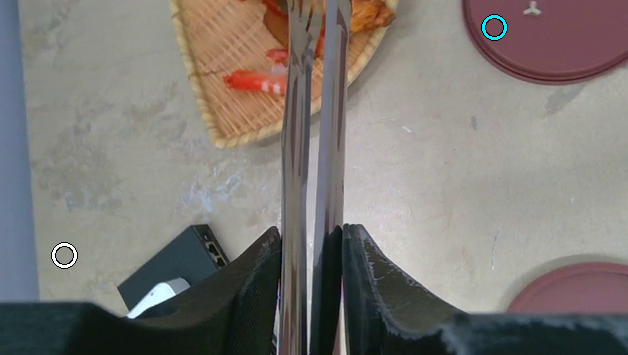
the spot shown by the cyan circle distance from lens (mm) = 297
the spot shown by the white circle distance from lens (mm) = 447
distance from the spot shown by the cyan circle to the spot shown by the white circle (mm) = 480
